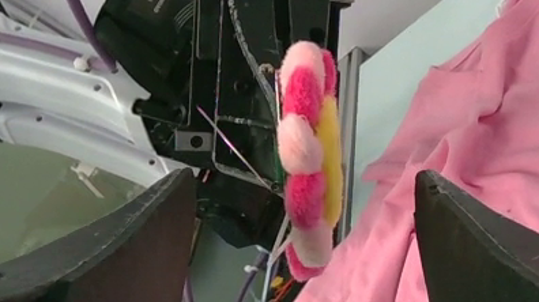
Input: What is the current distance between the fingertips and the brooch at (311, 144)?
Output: My estimate: 2.0cm.
